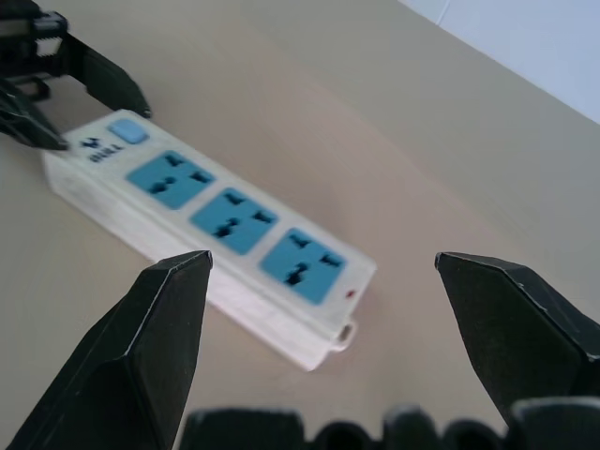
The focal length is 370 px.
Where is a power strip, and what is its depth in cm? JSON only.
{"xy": [288, 281], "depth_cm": 19.2}
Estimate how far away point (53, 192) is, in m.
0.220
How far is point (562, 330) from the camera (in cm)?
6.1
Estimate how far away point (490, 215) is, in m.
0.347
